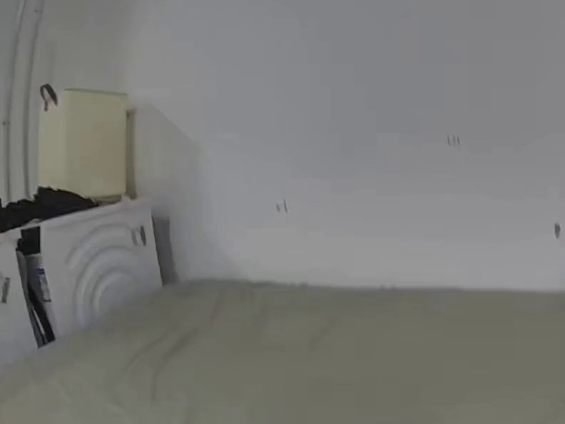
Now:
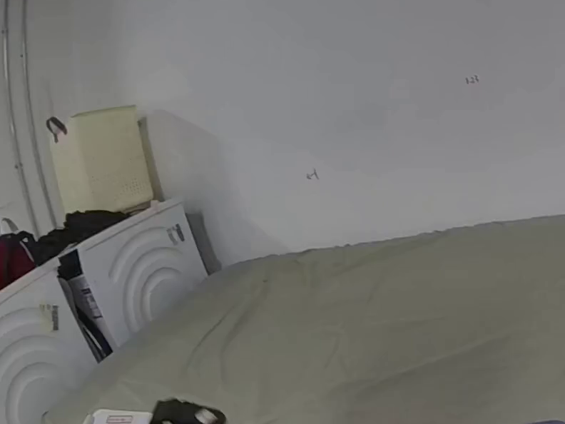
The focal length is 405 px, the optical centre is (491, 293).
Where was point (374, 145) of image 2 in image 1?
[349, 189]
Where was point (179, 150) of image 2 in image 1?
[160, 151]
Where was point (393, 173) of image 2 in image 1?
[362, 220]
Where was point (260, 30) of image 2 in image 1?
[262, 50]
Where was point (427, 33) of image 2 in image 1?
[421, 87]
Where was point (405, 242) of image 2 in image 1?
[361, 292]
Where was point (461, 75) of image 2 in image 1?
[446, 135]
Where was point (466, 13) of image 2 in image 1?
[461, 75]
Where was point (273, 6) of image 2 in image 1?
[280, 29]
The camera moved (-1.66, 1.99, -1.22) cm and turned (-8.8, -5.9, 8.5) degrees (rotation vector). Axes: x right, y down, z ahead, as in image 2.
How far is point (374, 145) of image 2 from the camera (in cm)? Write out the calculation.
In image 1: (349, 189)
Lens distortion: too large to triangulate
Depth by eye ~ 129.6 cm
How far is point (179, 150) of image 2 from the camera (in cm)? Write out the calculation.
In image 1: (160, 151)
Lens distortion: too large to triangulate
Depth by eye ~ 135.1 cm
